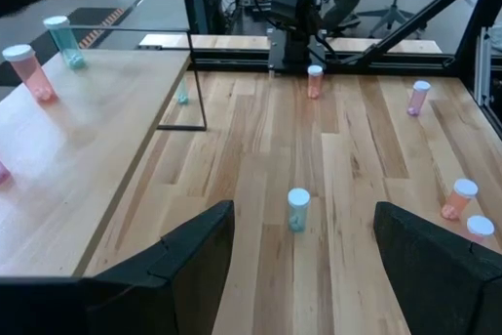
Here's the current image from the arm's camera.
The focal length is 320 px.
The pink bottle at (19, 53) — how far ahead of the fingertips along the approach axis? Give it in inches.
The axial distance from the jaws to the pink bottle at (19, 53) is 10.0 inches.
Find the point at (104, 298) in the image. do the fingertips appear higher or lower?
In the image, the fingertips appear higher than the point at (104, 298).
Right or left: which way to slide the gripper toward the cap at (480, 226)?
Horizontally, the cap at (480, 226) is offset from the gripper to the right.
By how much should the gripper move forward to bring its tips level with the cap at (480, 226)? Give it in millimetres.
The remaining forward travel before the fingers are even with the cap at (480, 226) is 209 millimetres.
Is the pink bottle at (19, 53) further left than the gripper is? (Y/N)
Y
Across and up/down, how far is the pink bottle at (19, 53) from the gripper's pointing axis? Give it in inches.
To center the pink bottle at (19, 53) on the tool axis, the gripper moves 11.4 inches left and 2.0 inches up.
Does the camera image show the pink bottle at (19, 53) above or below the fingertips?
The pink bottle at (19, 53) appears above the fingertips in the camera image.
